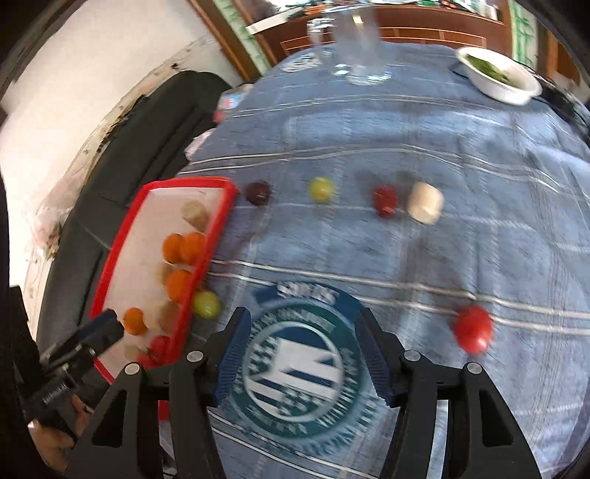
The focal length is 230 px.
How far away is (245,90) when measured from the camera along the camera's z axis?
0.78 metres

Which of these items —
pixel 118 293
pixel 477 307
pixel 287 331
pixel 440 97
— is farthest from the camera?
pixel 118 293

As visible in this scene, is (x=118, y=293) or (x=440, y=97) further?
(x=118, y=293)

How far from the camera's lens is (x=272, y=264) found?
21.1cm

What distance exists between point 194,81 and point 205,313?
1.25 meters

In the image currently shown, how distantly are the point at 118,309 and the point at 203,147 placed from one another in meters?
0.31

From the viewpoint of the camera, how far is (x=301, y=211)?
223 mm

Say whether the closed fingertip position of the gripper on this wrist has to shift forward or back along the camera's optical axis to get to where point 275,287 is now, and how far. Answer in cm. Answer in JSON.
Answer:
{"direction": "forward", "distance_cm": 7.2}

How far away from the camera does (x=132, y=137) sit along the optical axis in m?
0.70

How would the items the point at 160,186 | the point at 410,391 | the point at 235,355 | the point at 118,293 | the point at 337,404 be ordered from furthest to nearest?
1. the point at 160,186
2. the point at 118,293
3. the point at 337,404
4. the point at 235,355
5. the point at 410,391

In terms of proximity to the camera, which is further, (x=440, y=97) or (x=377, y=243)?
(x=440, y=97)

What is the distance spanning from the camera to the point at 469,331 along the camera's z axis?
0.364ft

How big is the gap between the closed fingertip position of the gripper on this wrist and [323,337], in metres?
0.05

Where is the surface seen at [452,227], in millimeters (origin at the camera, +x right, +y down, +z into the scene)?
(130, -22, 162)

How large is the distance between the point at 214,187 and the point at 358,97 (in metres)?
0.25

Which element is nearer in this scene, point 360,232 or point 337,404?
point 337,404

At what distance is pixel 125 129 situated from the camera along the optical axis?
2.254 feet

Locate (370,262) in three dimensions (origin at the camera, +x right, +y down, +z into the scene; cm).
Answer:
(5.6, 0.7, 17.9)

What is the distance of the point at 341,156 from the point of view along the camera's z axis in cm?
23.5

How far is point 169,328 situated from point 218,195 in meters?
0.17

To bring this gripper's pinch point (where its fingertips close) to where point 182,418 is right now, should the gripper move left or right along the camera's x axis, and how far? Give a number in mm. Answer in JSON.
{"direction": "left", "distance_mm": 35}

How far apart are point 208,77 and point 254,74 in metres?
0.39

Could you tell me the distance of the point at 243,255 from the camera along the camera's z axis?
0.23m

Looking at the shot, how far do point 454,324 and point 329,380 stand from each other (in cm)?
10.4

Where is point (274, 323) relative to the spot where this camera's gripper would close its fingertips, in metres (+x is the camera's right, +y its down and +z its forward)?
(-0.024, 0.024, 0.058)

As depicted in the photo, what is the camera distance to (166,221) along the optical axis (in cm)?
29.1

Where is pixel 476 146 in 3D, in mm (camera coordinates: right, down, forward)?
(199, -121, 177)
